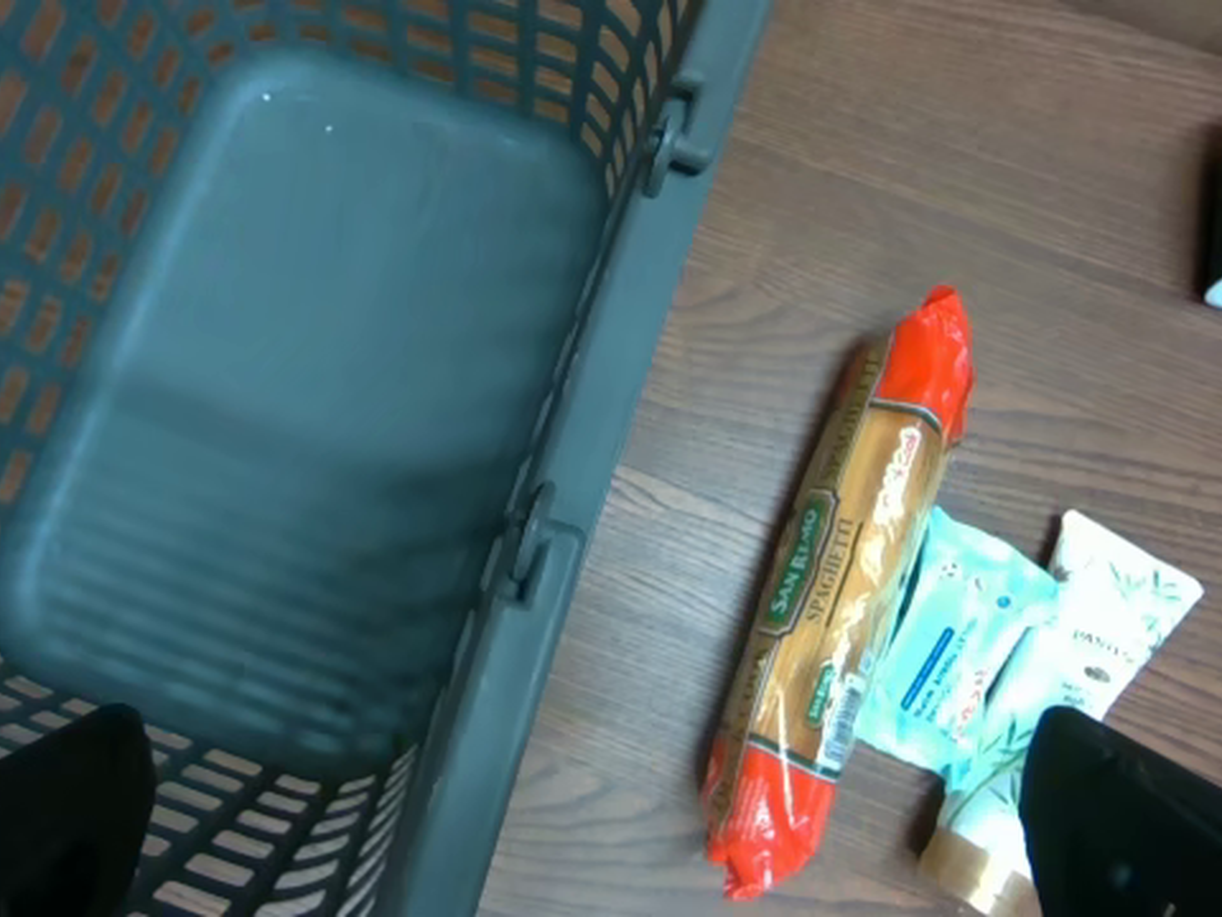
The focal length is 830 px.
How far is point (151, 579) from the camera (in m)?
0.417
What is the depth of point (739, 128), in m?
0.494
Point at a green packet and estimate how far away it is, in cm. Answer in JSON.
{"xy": [981, 594], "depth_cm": 42.4}
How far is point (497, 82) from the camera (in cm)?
43.3
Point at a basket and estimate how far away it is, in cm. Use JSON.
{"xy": [222, 263], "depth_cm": 44.3}
